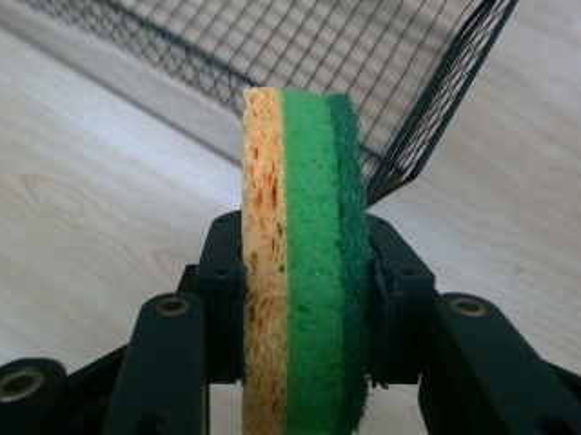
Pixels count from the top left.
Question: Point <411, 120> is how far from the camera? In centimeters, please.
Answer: 26.0

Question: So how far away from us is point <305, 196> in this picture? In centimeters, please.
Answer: 8.2

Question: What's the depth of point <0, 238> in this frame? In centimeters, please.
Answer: 23.2

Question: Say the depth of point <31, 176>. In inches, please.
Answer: 9.4

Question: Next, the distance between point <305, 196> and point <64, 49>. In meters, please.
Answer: 0.257

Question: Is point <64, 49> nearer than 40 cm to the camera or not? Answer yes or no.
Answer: yes

